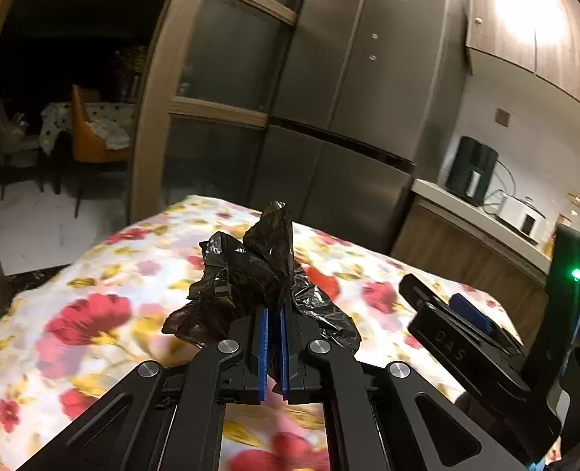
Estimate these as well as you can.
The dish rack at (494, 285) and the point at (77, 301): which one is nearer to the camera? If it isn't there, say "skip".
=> skip
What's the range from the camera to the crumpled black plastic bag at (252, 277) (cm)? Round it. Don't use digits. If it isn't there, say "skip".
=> Twelve centimetres.
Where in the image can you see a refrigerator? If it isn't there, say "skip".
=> (366, 92)
